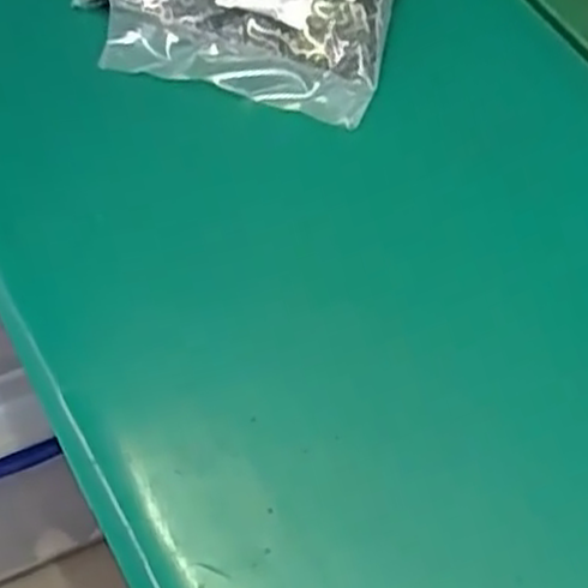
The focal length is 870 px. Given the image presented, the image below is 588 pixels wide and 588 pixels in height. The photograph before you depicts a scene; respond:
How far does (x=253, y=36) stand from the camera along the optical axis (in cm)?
44.1

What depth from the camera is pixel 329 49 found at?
0.436 metres

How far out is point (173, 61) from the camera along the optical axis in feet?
1.428

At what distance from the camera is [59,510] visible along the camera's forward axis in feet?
3.386

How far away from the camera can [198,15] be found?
1.458 feet

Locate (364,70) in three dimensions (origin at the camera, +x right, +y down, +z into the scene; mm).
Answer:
(33, -102, 425)

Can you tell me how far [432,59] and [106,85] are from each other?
16.0 cm

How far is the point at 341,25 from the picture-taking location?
0.437m

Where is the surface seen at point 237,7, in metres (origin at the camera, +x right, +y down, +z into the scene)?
(-0.026, -0.133, 0.440)

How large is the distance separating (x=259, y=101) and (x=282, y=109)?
1.2 centimetres

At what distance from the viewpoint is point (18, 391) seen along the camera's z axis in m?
0.729

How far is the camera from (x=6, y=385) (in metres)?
0.732

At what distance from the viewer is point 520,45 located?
44.2 cm

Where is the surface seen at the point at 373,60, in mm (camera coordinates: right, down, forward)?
(38, -108, 432)
